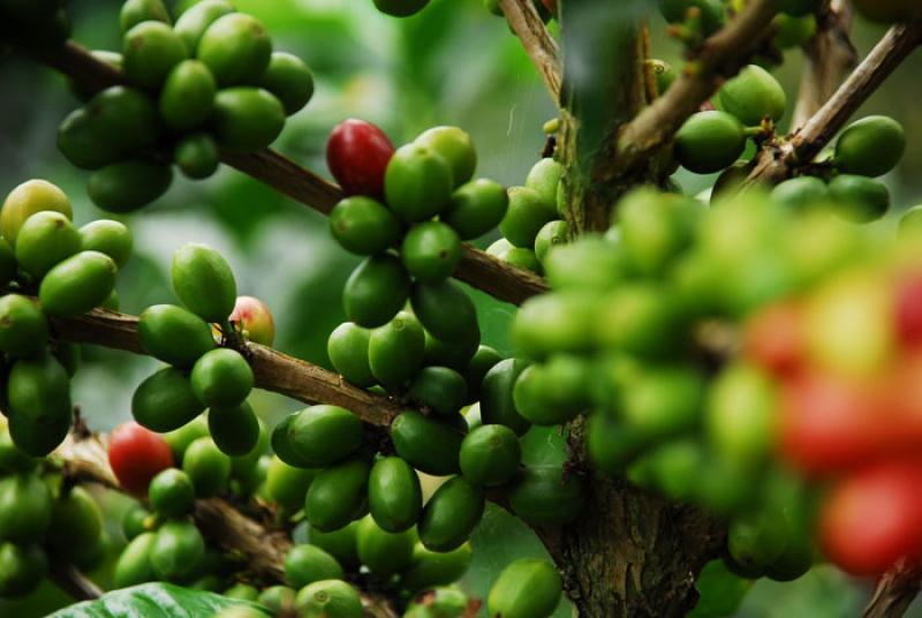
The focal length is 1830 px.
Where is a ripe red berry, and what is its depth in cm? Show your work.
Location: (359, 157)
Endpoints: (350, 119), (368, 195)
Size in the image = sqrt((368 - 350)**2 + (195 - 119)**2) = 78 px
Real size ~ 1.5 cm
Distance from the camera = focal length * real size / size in the image = 1830 * 1.5 / 78 = 35.2 cm
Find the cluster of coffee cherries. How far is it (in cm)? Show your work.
Location: (203, 352)
Endpoints: (203, 246), (221, 451)
Size in the image = sqrt((221 - 203)**2 + (451 - 246)**2) = 206 px
Real size ~ 4.3 cm
Distance from the camera = focal length * real size / size in the image = 1830 * 4.3 / 206 = 38.2 cm
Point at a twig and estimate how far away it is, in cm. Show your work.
Location: (301, 180)
Endpoints: (33, 51), (531, 295)
Size in the image = sqrt((531 - 33)**2 + (295 - 51)**2) = 555 px
Real size ~ 10.5 cm
Distance from the camera = focal length * real size / size in the image = 1830 * 10.5 / 555 = 34.6 cm
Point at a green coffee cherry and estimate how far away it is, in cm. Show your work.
Location: (129, 185)
Endpoints: (88, 193), (172, 174)
Size in the image = sqrt((172 - 88)**2 + (193 - 174)**2) = 86 px
Real size ~ 1.6 cm
Distance from the camera = focal length * real size / size in the image = 1830 * 1.6 / 86 = 34.0 cm
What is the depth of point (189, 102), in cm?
32.4
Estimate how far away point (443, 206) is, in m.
0.347
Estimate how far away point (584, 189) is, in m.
0.357
